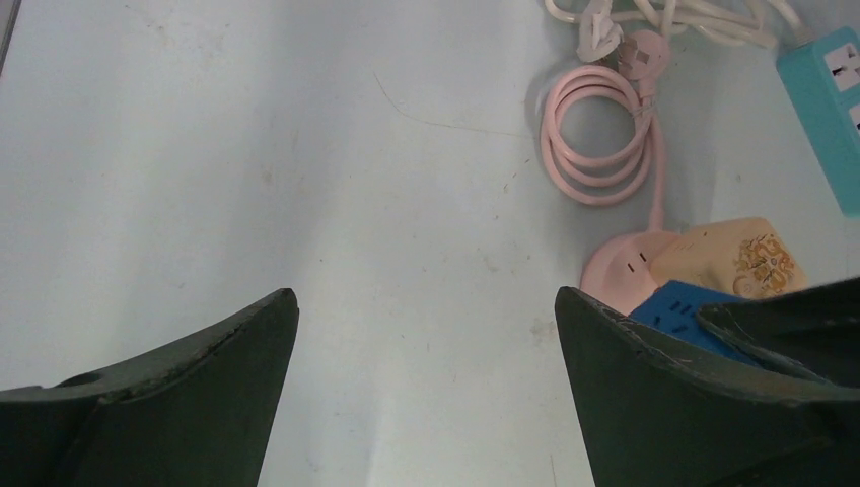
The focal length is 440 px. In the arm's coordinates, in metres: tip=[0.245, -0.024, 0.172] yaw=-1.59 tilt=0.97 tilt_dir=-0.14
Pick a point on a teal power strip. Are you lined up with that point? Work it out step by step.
Teal power strip: at (819, 68)
Where the gripper would land if it went straight down: (389, 287)
Offset right in the image ~ 0.350 m
Offset up in the image ~ 0.178 m
Image right, in the arm's axes = (cos(yaw), sin(yaw)) = (cos(-1.59), sin(-1.59)) = (-0.019, -1.000)
Image up, in the arm's axes = (-sin(yaw), cos(yaw)) = (1.000, -0.019)
Move = offset right * image right + offset up * image up = 0.350 * (-0.019, -1.000) + 0.178 * (1.000, -0.019) = (0.171, -0.353) m
New position = tip + move = (0.245, -0.024) + (0.171, -0.353) = (0.416, -0.377) m
Length of the move = sqrt(0.171**2 + (-0.353)**2) = 0.392 m
Lined up (within 0.02 m)? 0.392 >= 0.02, so no
